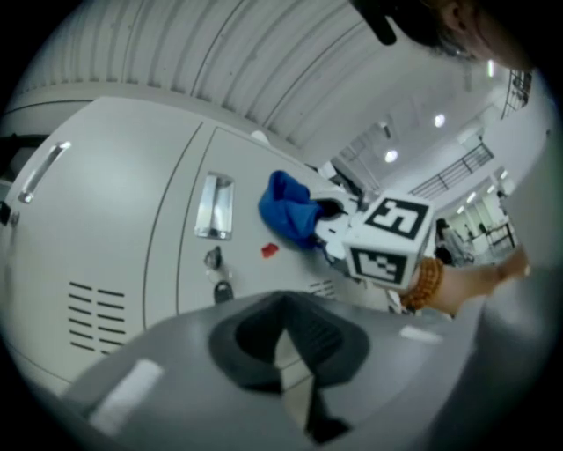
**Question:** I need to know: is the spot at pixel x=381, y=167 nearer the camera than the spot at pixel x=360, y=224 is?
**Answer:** no

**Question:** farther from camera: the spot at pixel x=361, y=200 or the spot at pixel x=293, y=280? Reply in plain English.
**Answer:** The spot at pixel x=293, y=280, by depth.

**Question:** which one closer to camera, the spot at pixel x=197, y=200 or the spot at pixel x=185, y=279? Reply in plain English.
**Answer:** The spot at pixel x=185, y=279 is closer to the camera.

